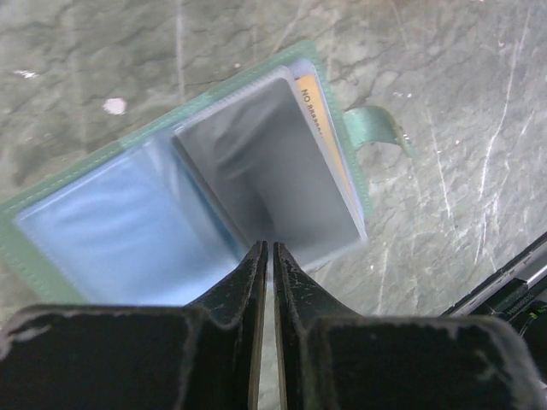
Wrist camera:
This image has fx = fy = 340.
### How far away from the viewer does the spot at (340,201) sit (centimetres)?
17.4cm

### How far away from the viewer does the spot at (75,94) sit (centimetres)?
12.7cm

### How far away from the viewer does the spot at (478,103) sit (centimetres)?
22.5cm

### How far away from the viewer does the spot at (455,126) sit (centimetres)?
22.1cm

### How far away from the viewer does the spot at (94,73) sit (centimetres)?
12.8cm

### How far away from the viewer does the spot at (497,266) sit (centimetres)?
28.2cm

